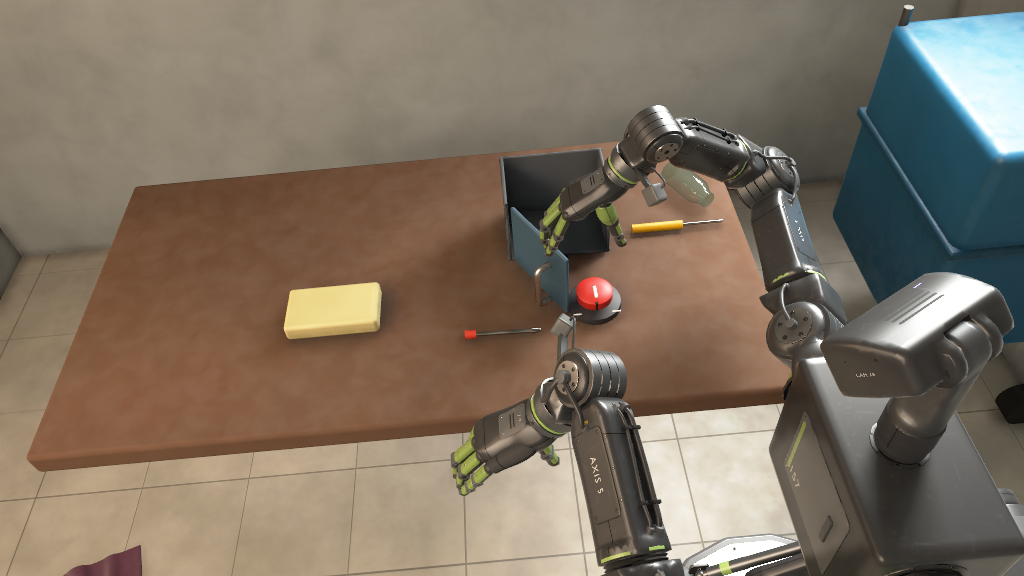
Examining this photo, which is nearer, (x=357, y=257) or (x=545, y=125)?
(x=357, y=257)

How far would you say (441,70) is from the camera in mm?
2370

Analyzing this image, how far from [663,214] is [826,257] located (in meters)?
1.243

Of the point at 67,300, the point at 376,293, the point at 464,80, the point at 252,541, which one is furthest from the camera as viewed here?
the point at 67,300

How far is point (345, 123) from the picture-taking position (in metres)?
2.489

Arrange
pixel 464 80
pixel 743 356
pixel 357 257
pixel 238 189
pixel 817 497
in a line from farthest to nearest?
pixel 464 80, pixel 238 189, pixel 357 257, pixel 743 356, pixel 817 497

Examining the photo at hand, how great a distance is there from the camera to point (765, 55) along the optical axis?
240.6cm

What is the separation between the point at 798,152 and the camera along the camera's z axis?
8.871ft

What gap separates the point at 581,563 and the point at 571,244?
2.889 ft

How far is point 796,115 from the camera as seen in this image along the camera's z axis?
8.481 feet

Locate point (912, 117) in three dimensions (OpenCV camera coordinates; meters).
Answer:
(0.907, -0.386, 1.745)

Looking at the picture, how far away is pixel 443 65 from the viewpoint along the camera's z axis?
2.357m

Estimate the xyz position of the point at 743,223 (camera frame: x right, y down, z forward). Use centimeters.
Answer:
(81.0, -22.6, 269.7)

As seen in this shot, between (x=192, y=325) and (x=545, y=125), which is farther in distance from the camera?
(x=545, y=125)

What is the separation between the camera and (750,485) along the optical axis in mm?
2039

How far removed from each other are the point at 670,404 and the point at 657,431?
3.023 feet

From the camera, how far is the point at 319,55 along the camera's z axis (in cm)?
230.5

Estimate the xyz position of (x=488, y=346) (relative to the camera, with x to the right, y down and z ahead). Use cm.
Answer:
(-4.2, 10.4, 136.9)

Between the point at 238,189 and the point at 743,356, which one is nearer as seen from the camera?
the point at 743,356

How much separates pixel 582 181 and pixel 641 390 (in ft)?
1.200

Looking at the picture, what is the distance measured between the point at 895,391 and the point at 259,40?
2039 millimetres

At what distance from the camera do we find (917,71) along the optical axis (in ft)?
5.598

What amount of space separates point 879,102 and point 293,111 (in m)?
1.691
